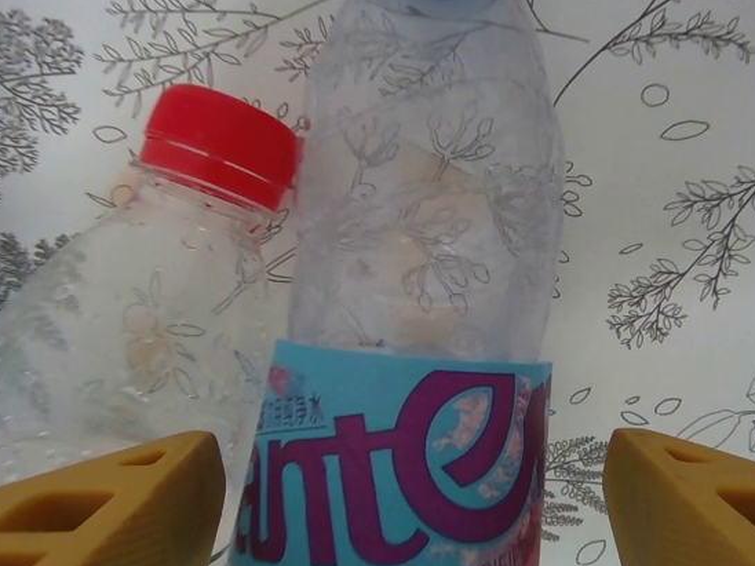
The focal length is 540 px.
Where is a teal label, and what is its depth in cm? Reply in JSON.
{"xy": [396, 478], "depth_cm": 6.6}
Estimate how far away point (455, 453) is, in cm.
6.7
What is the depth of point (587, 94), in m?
0.133
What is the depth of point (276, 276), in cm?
14.3
